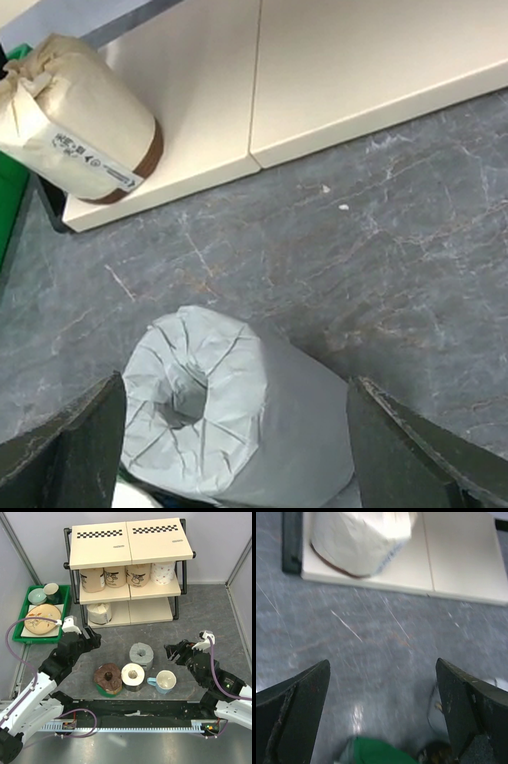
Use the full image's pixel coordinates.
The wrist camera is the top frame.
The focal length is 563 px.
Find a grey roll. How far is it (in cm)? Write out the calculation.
Pixel: (239, 427)
Edges: (210, 502), (270, 333)
Span in pixels = √((270 - 210)² + (502 - 333)²) = 179 px
Actual span ≈ 9.0 cm
Distance = focal length · actual span / span in pixels = 563 · 9.0 / 179 = 28.3 cm
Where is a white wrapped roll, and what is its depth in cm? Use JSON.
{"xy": [73, 118], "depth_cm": 44.7}
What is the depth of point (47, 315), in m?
0.58
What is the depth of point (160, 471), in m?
0.29
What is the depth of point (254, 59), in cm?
49.8
